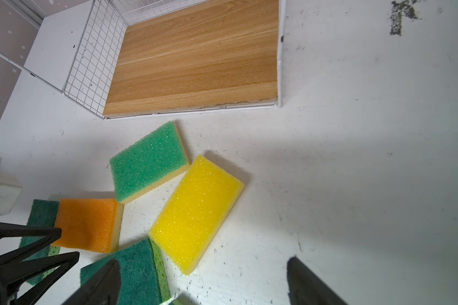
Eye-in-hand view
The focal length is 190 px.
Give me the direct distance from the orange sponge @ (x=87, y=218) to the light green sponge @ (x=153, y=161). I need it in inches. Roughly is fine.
5 inches
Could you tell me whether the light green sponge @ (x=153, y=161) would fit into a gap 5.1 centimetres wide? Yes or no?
no
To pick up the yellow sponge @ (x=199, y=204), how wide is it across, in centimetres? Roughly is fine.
7 centimetres
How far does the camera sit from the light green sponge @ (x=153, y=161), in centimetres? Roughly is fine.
26 centimetres
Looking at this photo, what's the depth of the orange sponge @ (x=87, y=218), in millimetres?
273 millimetres
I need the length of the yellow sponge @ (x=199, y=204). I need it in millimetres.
113 millimetres
